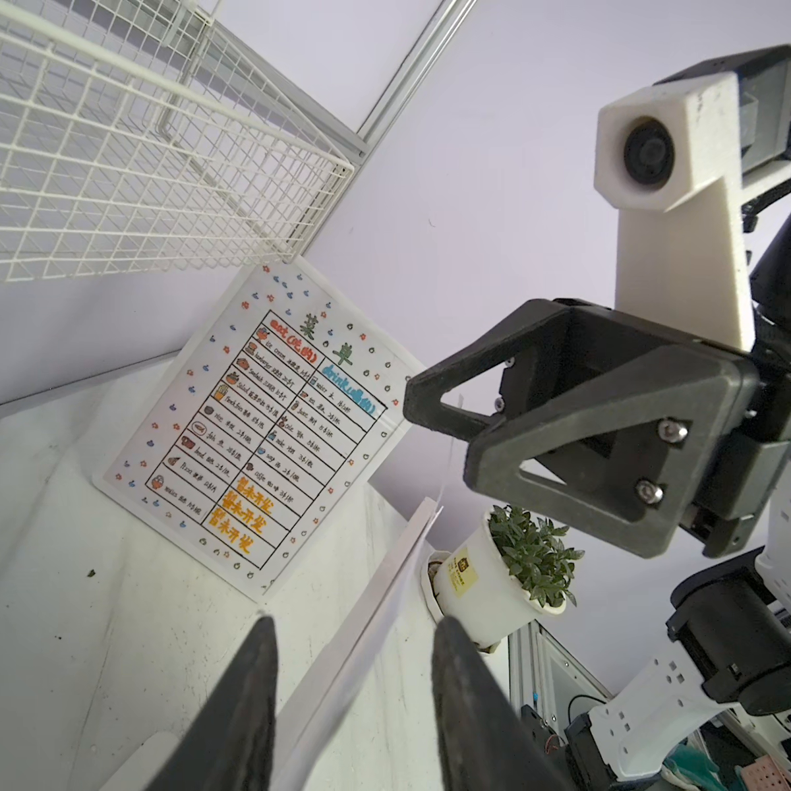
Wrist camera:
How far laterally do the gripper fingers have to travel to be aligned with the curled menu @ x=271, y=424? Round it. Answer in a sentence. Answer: I'd say 0.10 m left.
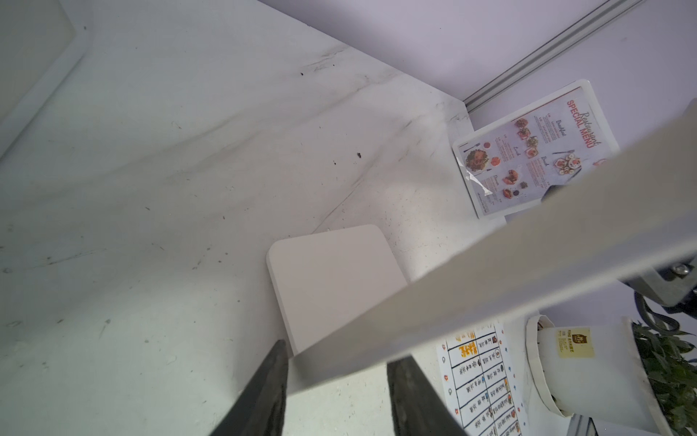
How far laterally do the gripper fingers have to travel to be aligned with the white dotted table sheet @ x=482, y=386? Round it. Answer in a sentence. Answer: I'd say 0.20 m right.
